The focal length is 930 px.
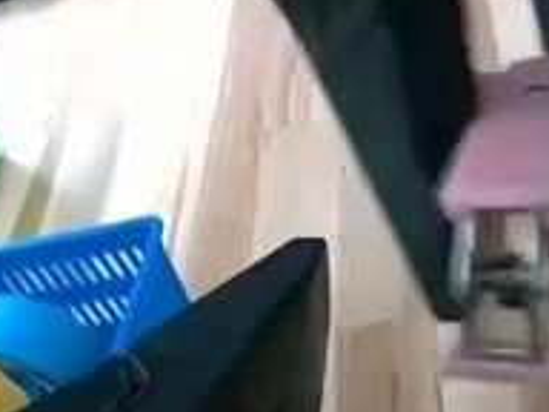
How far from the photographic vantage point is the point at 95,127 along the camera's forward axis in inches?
24.00

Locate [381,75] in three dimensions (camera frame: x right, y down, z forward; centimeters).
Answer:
(1.4, -1.7, 11.7)

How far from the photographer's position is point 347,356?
1.293ft

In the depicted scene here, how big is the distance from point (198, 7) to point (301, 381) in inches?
22.89

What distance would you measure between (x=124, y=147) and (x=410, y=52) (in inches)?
18.78

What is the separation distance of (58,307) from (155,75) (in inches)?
8.60

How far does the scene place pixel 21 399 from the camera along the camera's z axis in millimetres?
374

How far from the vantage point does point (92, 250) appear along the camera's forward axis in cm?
42.7

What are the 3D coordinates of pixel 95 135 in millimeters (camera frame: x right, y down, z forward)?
(-107, -44, 601)

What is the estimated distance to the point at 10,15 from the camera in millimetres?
789

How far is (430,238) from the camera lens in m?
0.119

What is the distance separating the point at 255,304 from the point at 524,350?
4.2 cm

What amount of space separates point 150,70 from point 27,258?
8.70 inches

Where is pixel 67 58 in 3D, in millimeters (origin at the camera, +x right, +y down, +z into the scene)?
(-144, -106, 693)

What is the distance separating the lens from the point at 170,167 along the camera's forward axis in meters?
0.545

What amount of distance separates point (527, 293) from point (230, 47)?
19.88 inches

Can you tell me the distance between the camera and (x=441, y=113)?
0.382 feet

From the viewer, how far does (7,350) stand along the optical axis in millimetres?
389
